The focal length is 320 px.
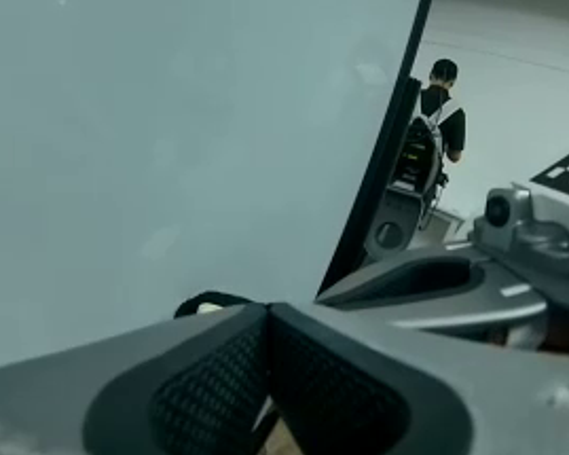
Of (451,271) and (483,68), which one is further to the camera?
(483,68)

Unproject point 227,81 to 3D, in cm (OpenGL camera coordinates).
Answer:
(-3.0, 7.8, -15.6)

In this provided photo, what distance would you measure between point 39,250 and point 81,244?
0.068ft

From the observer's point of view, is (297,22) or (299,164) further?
(299,164)

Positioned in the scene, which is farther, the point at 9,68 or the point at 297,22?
the point at 297,22

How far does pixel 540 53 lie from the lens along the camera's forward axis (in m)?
1.648

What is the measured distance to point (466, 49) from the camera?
1857mm

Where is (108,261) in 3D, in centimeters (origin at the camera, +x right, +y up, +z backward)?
(-9.2, -2.2, -16.0)

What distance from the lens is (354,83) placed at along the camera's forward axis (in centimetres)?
24.0

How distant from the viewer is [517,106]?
180.3cm

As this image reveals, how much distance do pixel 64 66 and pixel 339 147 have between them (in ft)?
0.719

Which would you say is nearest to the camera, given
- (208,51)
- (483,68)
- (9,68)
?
(9,68)

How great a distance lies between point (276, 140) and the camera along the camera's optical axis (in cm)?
20.9

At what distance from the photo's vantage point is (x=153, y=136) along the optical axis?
14.2cm

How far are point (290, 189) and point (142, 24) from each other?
0.165 metres

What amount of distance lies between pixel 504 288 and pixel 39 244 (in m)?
0.218

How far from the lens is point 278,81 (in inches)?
7.22

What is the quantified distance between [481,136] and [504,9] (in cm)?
92.5

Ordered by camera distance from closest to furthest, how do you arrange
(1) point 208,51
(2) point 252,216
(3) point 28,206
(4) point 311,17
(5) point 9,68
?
(5) point 9,68 → (3) point 28,206 → (1) point 208,51 → (4) point 311,17 → (2) point 252,216

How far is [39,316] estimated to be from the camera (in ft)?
0.469

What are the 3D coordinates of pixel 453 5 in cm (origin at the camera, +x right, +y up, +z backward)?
(129.0, 151.8, -181.8)

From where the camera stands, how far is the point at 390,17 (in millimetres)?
232

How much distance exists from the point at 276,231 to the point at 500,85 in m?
2.319
